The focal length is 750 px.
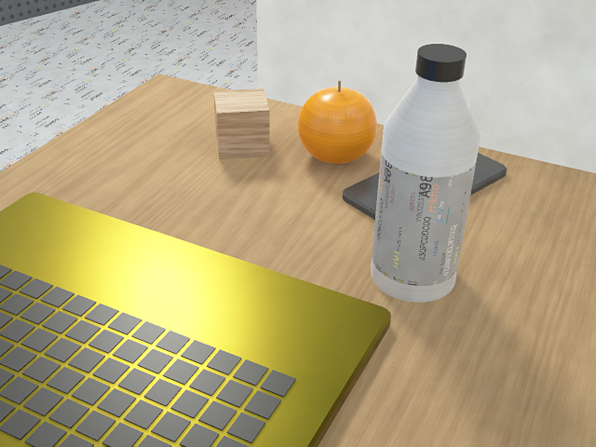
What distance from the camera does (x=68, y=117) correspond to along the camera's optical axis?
2.82 metres

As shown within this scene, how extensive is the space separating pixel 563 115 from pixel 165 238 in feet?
1.92

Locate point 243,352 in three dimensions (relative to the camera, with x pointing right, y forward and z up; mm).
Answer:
(-34, 474, -81)

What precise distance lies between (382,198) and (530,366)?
0.15m

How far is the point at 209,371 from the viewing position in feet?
1.50

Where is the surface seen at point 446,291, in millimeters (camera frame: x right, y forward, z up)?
(107, 540, -49)

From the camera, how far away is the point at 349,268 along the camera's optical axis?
565 millimetres

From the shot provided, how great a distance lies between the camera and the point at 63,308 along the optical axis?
1.652 feet

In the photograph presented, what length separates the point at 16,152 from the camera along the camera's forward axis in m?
2.60

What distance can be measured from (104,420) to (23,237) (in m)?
0.20

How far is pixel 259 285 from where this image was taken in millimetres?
529

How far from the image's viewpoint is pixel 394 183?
1.612ft

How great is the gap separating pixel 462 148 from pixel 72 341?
27.6 cm

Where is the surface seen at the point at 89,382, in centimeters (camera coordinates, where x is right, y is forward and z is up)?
(-12.4, 45.0, -9.5)

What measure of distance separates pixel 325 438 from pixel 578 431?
15.0 centimetres

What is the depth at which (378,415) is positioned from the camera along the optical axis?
0.45 m

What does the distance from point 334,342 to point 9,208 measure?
29.6 cm

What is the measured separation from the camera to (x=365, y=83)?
3.403ft
